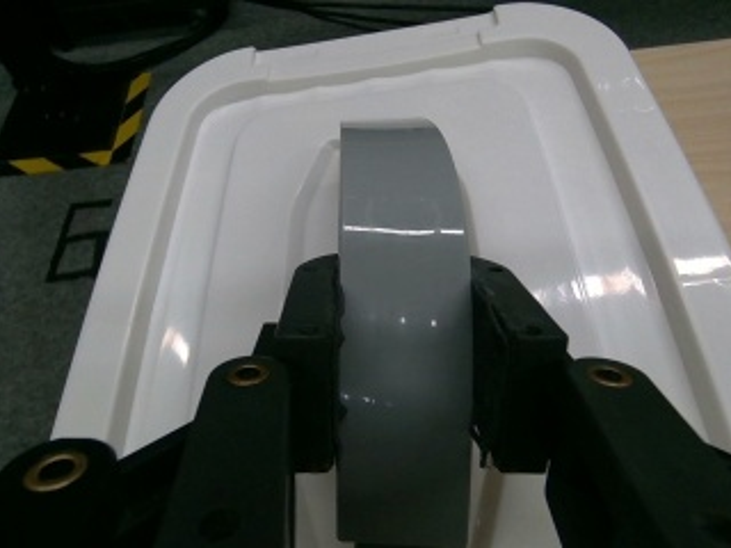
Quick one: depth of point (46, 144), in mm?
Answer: Roughly 1162 millimeters
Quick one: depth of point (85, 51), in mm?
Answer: Roughly 1372 millimeters
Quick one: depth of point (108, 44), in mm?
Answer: Roughly 1385 millimeters
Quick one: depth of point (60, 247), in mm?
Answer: Roughly 1019 millimeters
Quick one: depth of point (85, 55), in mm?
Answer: Roughly 1359 millimeters
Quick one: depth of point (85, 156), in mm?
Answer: Roughly 1150 millimeters
